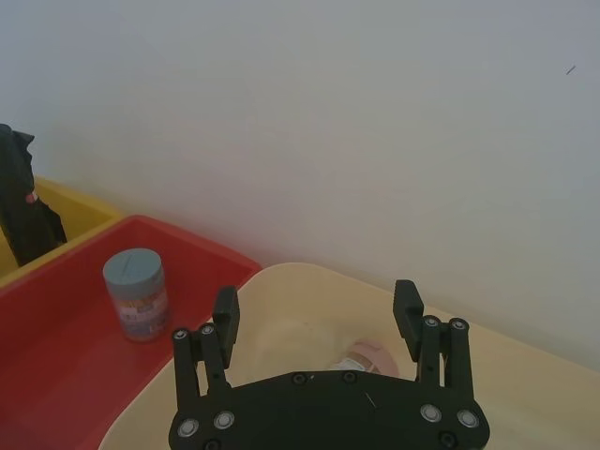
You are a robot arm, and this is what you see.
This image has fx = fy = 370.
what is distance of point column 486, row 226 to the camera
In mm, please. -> 294 mm
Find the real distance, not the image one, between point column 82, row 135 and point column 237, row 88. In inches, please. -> 9.9 in
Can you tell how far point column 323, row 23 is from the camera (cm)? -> 27.8 cm
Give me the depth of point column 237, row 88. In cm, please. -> 33.1 cm
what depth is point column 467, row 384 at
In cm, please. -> 12.4 cm
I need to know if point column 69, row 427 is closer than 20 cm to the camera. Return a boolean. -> false
